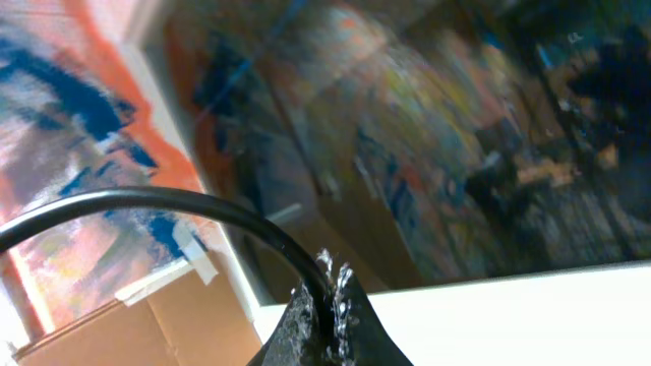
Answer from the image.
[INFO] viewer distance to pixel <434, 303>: 58.0 centimetres.
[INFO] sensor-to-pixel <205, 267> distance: 100.1 centimetres.
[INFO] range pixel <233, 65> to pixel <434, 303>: 100.7 centimetres.
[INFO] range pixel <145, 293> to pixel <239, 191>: 43.5 centimetres.
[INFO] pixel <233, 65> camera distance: 117.4 centimetres.
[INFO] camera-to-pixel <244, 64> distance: 114.6 centimetres.
